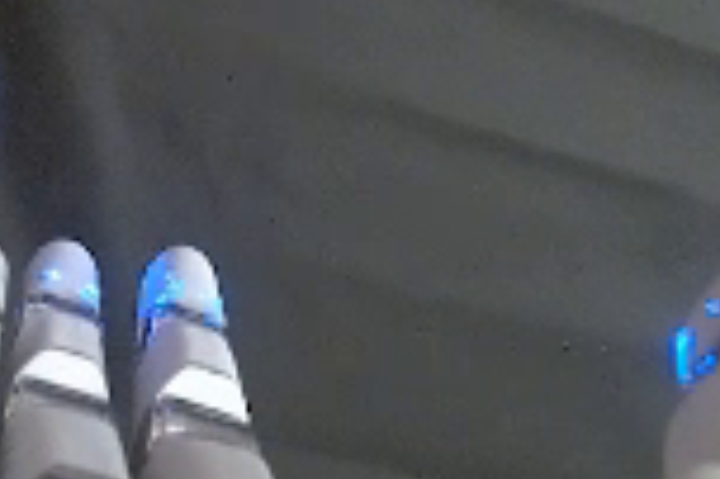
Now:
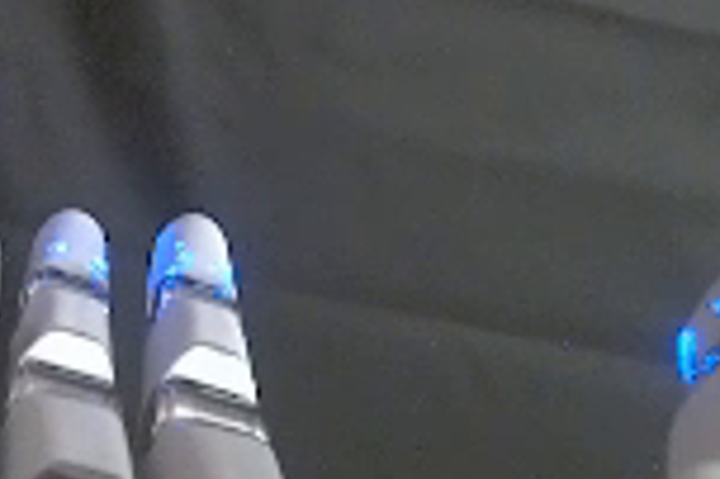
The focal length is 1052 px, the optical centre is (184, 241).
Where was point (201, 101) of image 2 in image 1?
[133, 225]
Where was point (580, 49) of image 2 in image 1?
[528, 192]
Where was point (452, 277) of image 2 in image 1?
[391, 422]
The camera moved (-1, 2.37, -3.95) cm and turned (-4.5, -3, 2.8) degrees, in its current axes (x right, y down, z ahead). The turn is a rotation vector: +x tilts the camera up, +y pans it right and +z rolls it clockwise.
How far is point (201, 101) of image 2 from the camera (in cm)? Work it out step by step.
Same point in image 1: (133, 225)
Lens distortion: small, but non-square pixels can throw off triangulation
Estimated depth ≈ 65.6 cm
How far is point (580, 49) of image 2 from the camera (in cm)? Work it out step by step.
Same point in image 1: (528, 192)
Lens distortion: small, but non-square pixels can throw off triangulation
Estimated depth ≈ 68.7 cm
